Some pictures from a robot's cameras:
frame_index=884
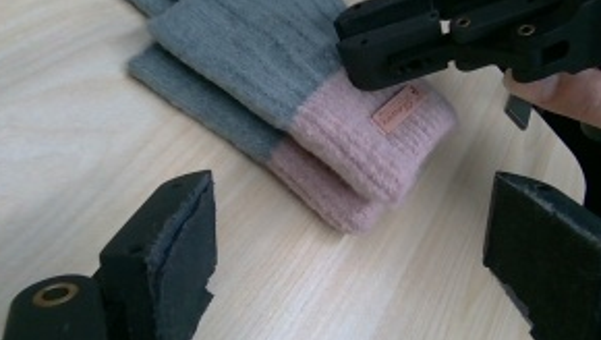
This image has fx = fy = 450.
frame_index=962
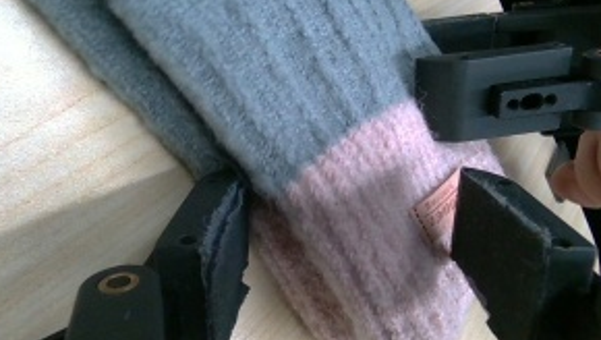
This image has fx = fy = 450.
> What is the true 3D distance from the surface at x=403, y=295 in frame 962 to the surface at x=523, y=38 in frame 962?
About 112 mm.
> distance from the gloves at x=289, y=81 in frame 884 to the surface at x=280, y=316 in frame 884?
About 92 mm.
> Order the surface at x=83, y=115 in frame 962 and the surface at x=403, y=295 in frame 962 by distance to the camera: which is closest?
The surface at x=83, y=115 in frame 962.
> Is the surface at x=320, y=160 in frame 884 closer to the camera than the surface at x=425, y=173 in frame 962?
No.
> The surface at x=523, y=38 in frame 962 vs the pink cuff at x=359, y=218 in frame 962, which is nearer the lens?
The pink cuff at x=359, y=218 in frame 962.
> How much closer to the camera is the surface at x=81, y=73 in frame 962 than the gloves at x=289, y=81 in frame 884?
90 mm.
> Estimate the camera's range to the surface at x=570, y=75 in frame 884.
About 169 mm.
